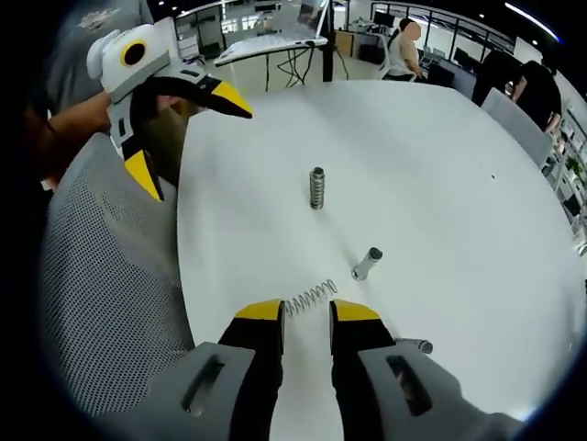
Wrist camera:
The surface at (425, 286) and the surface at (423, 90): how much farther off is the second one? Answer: 34.1 cm.
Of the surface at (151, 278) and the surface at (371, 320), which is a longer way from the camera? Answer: The surface at (151, 278).
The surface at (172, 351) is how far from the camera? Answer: 14.0 cm.
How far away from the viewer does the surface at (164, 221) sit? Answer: 23.5 cm.
